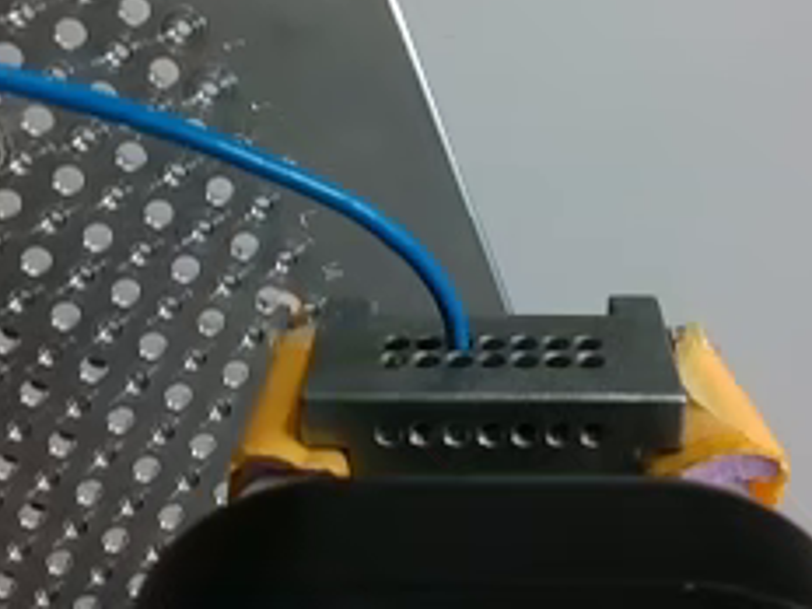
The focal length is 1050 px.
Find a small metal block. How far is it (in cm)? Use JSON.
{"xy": [558, 400], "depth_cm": 11.0}
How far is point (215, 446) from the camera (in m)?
0.360
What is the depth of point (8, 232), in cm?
32.8
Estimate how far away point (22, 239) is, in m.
0.329
